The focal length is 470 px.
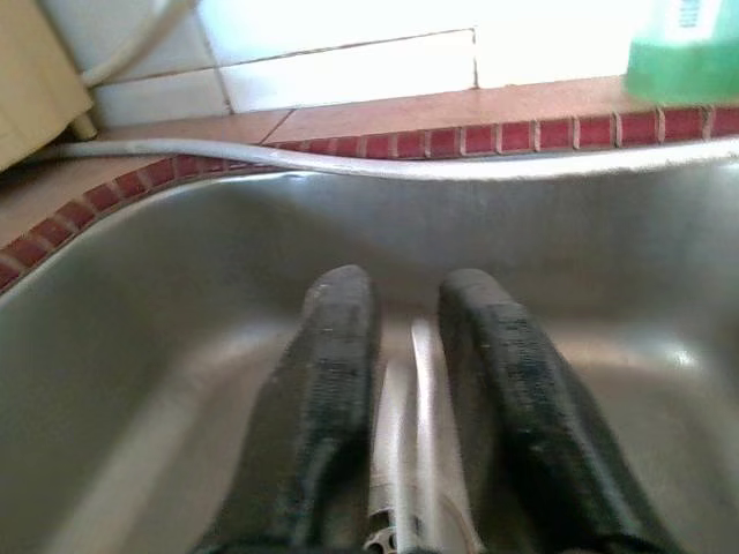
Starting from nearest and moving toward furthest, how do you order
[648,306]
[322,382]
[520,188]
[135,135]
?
[322,382] < [520,188] < [648,306] < [135,135]

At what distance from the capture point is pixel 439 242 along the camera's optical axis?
0.884 ft

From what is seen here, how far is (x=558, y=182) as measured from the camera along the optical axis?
22.4 centimetres

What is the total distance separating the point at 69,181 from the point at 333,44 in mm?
202

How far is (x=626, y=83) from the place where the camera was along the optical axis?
25.9cm

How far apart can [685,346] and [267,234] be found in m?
0.259

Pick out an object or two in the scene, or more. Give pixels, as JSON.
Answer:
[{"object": "white chopsticks", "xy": [412, 392]}]

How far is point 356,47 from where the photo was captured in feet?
1.020

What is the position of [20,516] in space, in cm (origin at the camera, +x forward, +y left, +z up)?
(24.2, 18.1, -13.0)

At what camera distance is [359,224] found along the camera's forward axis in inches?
10.93

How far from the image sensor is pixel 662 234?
22.7 centimetres

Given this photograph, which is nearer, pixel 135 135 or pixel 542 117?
pixel 542 117

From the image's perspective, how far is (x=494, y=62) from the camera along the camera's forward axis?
11.60 inches

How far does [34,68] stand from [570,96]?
35.7 cm

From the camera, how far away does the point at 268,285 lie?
1.086 feet

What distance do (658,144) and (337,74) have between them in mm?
208

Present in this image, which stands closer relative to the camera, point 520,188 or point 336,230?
point 520,188

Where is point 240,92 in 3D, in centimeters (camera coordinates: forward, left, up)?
(35.2, 9.5, 13.5)
